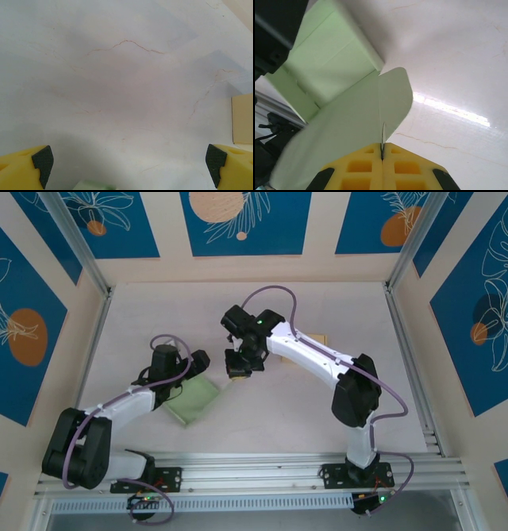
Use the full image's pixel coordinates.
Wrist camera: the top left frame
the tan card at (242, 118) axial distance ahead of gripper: 18.7 centimeters
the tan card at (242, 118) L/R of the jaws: right
